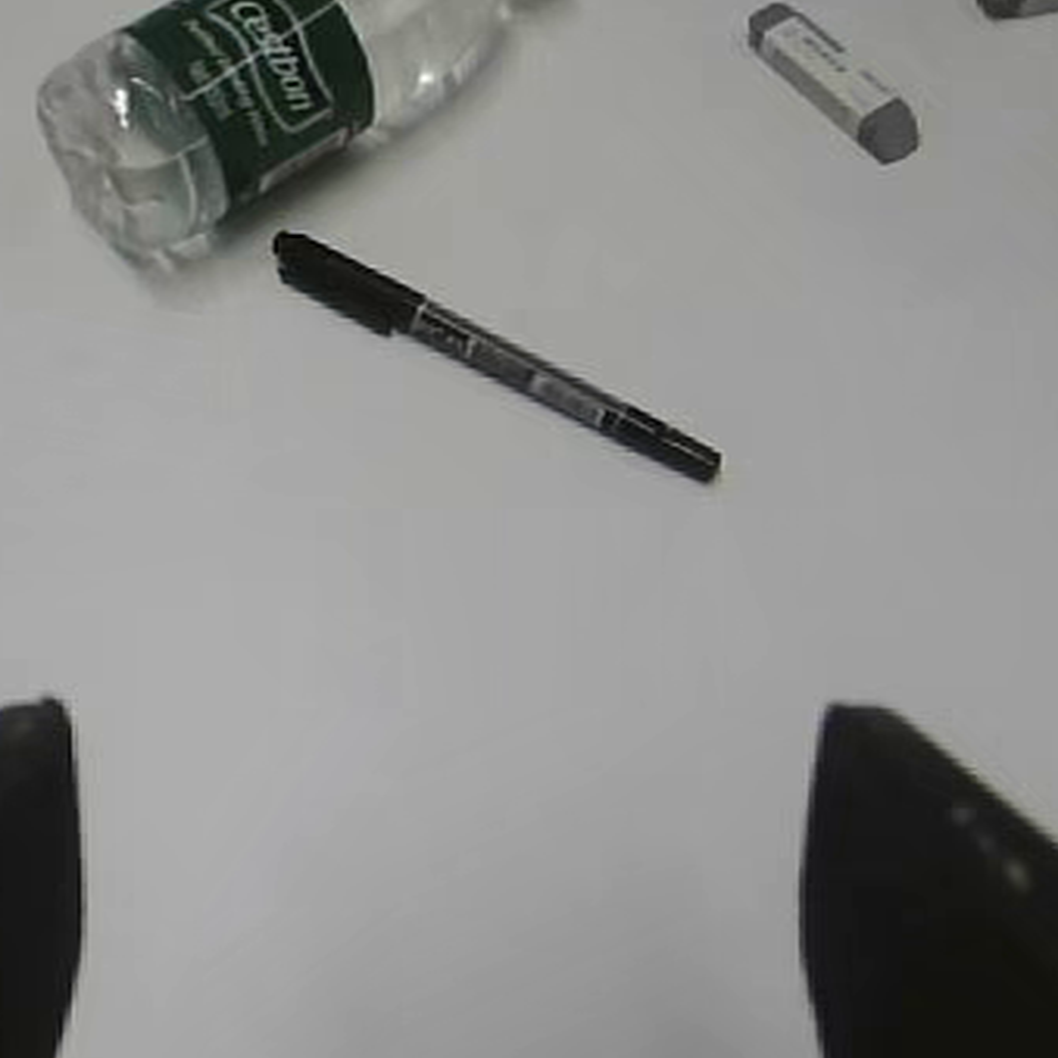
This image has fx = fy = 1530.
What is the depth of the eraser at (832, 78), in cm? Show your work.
Physical span ≈ 6.7 cm
Edge pixels: (757, 12), (914, 151)
Span in pixels = √((914 - 757)² + (151 - 12)²) = 210 px
Distance from the camera = focal length · physical span / span in pixels = 1530 · 6.7 / 210 = 48.8 cm
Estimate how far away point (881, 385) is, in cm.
41.9
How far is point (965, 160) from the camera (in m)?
0.46
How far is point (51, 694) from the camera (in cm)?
37.0
